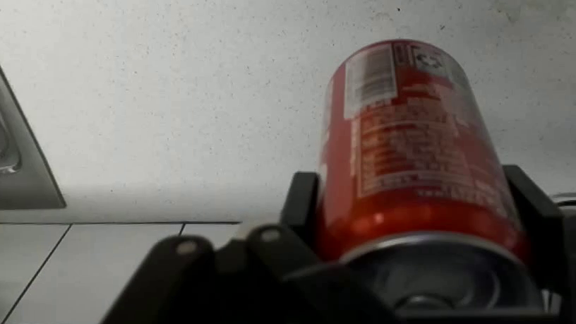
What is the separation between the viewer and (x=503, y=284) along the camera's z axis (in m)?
0.121

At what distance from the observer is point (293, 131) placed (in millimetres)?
718

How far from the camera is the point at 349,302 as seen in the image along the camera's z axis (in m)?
0.088

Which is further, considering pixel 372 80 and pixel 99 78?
pixel 99 78

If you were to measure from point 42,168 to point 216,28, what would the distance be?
0.392 m

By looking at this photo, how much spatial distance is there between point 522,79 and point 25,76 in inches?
25.99

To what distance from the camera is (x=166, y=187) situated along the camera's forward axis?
2.684ft

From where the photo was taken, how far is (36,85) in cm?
73.3

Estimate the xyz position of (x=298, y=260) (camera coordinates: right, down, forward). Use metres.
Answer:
(0.002, 0.021, 0.112)

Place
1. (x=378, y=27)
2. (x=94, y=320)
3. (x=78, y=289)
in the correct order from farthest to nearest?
(x=78, y=289)
(x=94, y=320)
(x=378, y=27)

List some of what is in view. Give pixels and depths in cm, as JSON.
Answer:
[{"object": "can", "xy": [407, 132], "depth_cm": 14.1}]

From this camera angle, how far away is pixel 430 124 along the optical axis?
14.4 cm

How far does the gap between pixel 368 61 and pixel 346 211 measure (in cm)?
6.9

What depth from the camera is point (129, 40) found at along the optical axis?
66.7 centimetres

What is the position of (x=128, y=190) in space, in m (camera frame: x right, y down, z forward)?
(-0.253, 0.044, 0.834)

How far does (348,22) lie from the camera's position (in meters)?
0.607

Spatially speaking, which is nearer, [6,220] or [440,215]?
[440,215]

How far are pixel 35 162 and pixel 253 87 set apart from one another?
387 millimetres
